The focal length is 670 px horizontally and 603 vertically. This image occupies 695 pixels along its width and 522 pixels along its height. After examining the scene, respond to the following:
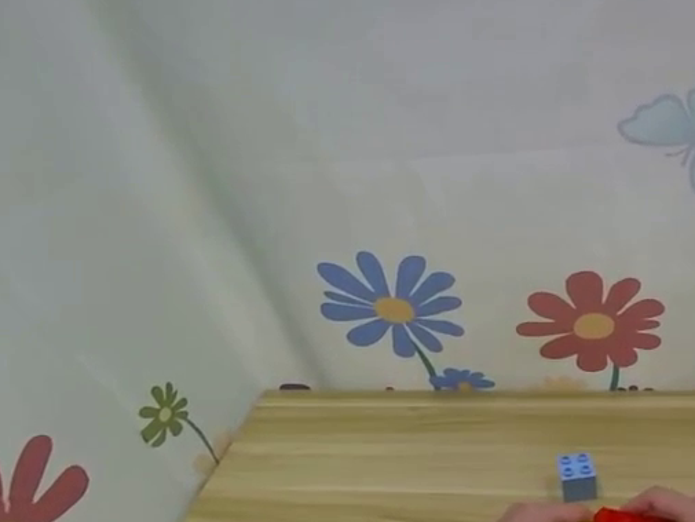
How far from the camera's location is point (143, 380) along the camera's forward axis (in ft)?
2.304

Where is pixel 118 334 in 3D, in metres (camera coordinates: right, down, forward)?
(-0.201, 0.075, 0.672)

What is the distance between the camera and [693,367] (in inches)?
25.72

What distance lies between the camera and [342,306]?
732 mm

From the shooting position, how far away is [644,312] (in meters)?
0.626

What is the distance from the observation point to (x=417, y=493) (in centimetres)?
65.0

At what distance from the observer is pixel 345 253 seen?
0.682 metres

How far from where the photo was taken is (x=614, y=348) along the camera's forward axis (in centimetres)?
67.0

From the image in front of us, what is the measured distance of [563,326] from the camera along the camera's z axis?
2.177ft

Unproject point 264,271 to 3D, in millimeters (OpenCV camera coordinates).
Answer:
(-82, 13, 736)

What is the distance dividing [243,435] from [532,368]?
343 millimetres

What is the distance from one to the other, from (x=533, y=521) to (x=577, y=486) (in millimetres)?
130

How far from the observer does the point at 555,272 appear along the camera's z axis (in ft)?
2.052

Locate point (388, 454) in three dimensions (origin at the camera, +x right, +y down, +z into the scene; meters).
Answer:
(0.042, 0.227, 0.710)
